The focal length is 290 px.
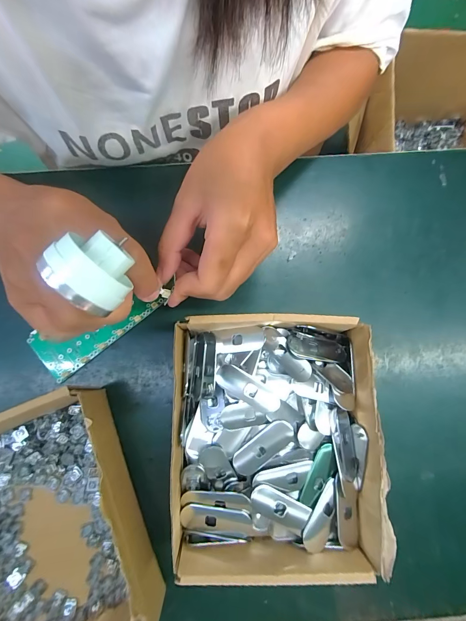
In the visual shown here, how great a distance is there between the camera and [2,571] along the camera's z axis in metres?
0.22

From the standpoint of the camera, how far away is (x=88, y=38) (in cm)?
17.6

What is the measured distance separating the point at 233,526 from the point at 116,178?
32.4 cm

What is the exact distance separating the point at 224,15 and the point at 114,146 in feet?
0.41

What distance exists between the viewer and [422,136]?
106.0 cm

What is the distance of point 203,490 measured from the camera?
0.678 feet

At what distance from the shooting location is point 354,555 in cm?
19.6

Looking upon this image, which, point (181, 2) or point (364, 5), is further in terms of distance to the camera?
point (364, 5)

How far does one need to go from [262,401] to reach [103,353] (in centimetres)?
14.4

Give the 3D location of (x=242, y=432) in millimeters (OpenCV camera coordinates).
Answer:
(7, 93, 220)

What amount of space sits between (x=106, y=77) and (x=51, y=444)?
27.4 cm

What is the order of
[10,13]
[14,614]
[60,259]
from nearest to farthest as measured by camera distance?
[60,259]
[10,13]
[14,614]

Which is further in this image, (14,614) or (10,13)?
(14,614)

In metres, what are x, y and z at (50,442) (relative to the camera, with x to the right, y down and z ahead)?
(-0.145, 0.105, 0.230)

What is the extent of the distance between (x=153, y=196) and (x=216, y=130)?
0.10 meters

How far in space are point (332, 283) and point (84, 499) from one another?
0.919 feet

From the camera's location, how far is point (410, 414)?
0.822 ft

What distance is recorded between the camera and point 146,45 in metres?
0.18

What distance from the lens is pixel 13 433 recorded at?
23.0cm

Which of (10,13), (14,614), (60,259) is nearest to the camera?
(60,259)

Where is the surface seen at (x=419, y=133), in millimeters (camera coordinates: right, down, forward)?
(685, -650, 1060)

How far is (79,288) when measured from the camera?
0.407 ft
